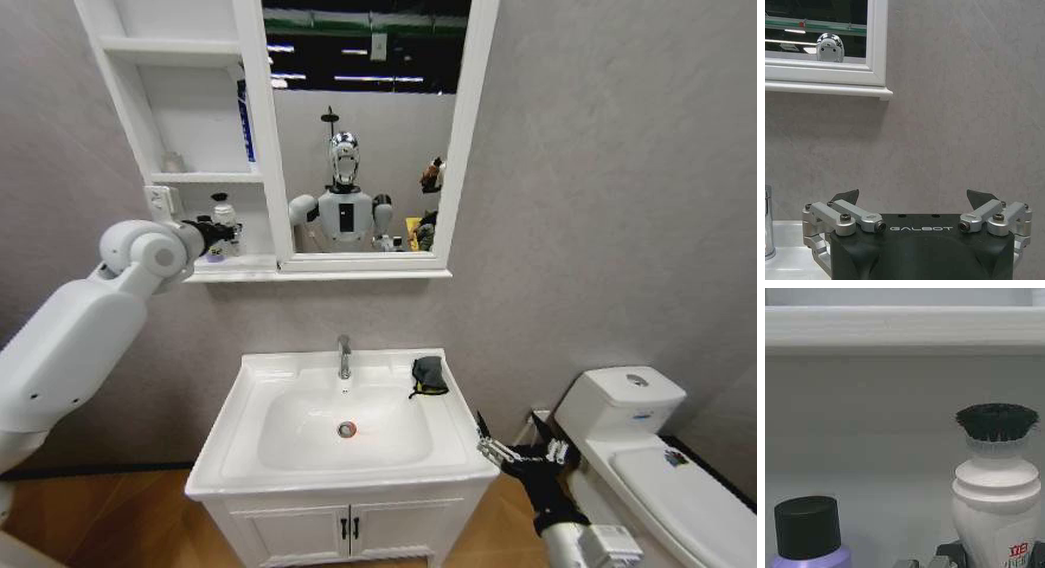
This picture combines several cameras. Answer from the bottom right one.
What depth does the camera see the spot at (816, 543) at? A rough figure will do. 22 centimeters
What distance separates the spot at (861, 478) from the camera? A rough figure will do. 28 centimeters
Say the depth of the spot at (787, 551). A rough figure will do. 22 centimeters
Along the viewing direction, how far away is the spot at (895, 374)? A rough figure will do. 27 centimeters
